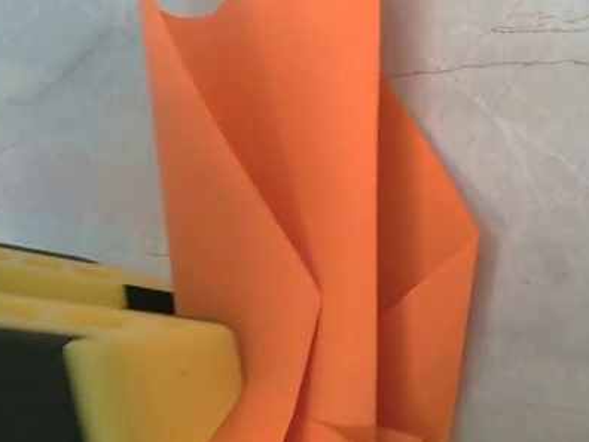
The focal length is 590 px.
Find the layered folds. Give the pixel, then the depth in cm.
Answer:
(316, 201), 11.8 cm

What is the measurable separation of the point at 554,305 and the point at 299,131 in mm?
61

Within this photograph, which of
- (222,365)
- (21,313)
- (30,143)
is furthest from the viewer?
(30,143)

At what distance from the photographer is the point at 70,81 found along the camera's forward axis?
203 millimetres

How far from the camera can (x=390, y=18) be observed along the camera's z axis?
124 mm

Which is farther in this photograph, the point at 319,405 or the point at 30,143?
the point at 30,143

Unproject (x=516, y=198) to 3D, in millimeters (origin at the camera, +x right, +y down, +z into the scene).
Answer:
(40, -4, 101)

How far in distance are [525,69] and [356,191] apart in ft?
0.12

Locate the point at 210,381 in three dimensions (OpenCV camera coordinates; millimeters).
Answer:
(-16, 30, 110)

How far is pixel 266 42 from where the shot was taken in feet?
0.44

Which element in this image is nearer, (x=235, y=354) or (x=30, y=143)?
(x=235, y=354)

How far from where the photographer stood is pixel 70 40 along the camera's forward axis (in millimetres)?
206

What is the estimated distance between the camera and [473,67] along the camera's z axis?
110 mm

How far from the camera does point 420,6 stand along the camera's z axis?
120 mm

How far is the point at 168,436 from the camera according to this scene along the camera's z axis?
9.9cm

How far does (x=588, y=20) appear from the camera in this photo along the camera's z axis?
0.320 ft

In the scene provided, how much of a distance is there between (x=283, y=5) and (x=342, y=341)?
7.4 centimetres
